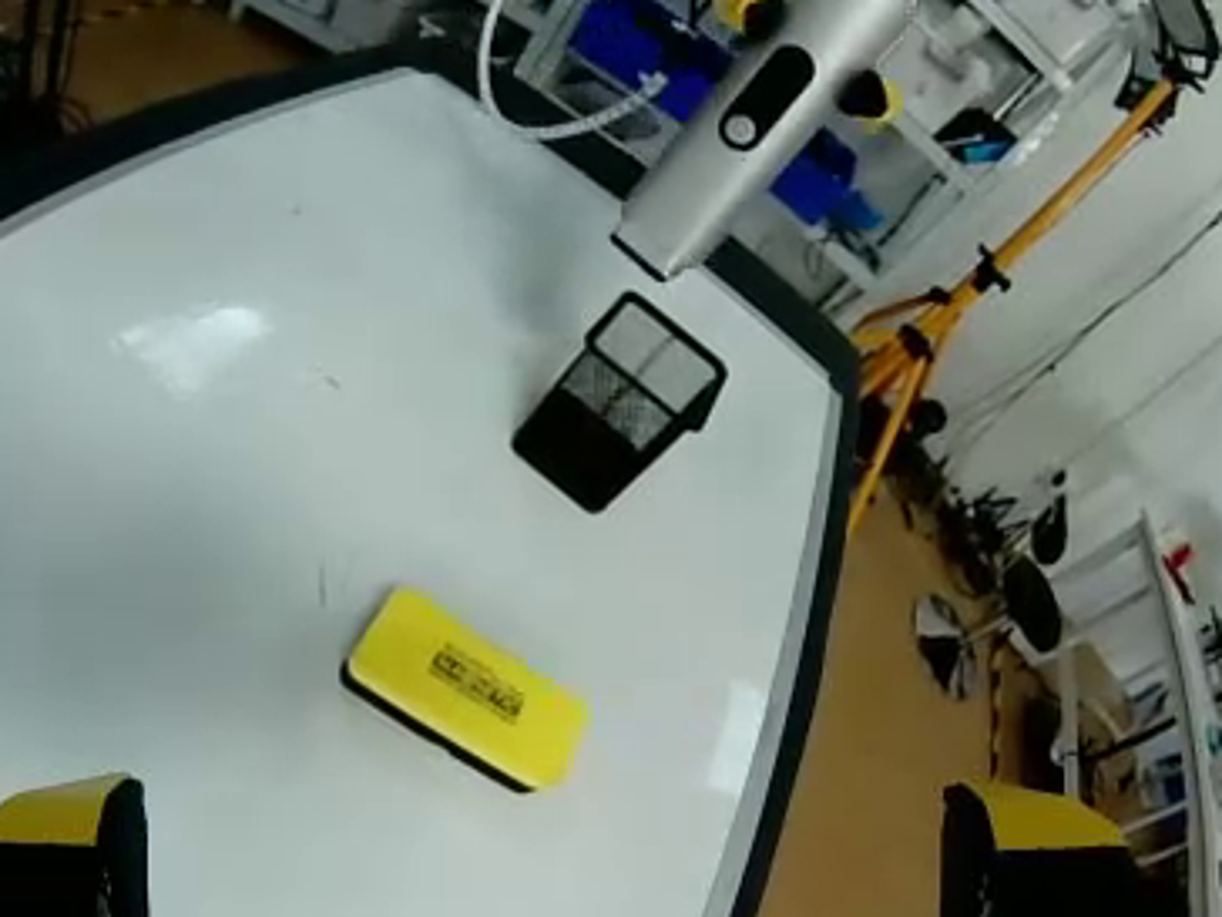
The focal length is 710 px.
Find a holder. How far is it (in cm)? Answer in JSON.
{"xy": [619, 408], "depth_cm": 38.1}
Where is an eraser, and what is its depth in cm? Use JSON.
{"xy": [464, 690], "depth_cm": 30.5}
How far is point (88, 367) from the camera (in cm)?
31.7
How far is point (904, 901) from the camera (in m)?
1.356
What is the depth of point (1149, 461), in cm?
209.3
